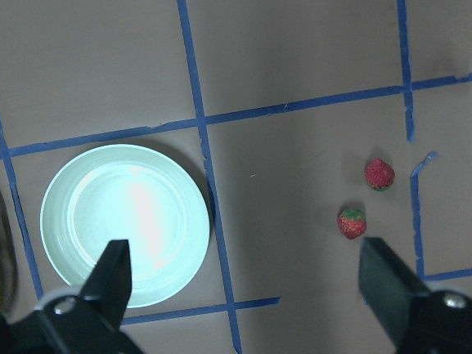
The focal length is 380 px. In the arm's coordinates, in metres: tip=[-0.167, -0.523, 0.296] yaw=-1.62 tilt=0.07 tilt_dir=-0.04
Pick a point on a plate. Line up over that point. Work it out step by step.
Plate: pixel (118, 190)
Going straight down, the gripper lands at: (232, 154)
Offset right in the image ≈ -0.136 m
Offset up in the image ≈ -0.042 m
Image right, in the arm's axes = (cos(yaw), sin(yaw)) = (cos(-1.62), sin(-1.62)) = (-0.049, -0.999)
Image up, in the arm's axes = (-sin(yaw), cos(yaw)) = (0.999, -0.049)
Move = offset right × image right + offset up × image up = -0.136 × (-0.049, -0.999) + (-0.042) × (0.999, -0.049) = (-0.035, 0.138) m
New position = tip + move = (-0.167, -0.523) + (-0.035, 0.138) = (-0.202, -0.385) m
Distance to move = √((-0.035)² + 0.138²) = 0.142 m
Lined up to begin with (within 0.02 m)? 0.142 ≥ 0.02, so no
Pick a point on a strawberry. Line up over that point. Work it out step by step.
Strawberry: pixel (351, 221)
Going straight down, the gripper lands at: (232, 154)
Offset right in the image ≈ 0.135 m
Offset up in the image ≈ -0.075 m
Image right, in the arm's axes = (cos(yaw), sin(yaw)) = (cos(-1.62), sin(-1.62)) = (-0.049, -0.999)
Image up, in the arm's axes = (-sin(yaw), cos(yaw)) = (0.999, -0.049)
Move = offset right × image right + offset up × image up = 0.135 × (-0.049, -0.999) + (-0.075) × (0.999, -0.049) = (-0.082, -0.131) m
New position = tip + move = (-0.167, -0.523) + (-0.082, -0.131) = (-0.249, -0.654) m
Distance to move = √((-0.082)² + (-0.131)²) = 0.155 m
Lined up to begin with (within 0.02 m)? 0.155 ≥ 0.02, so no
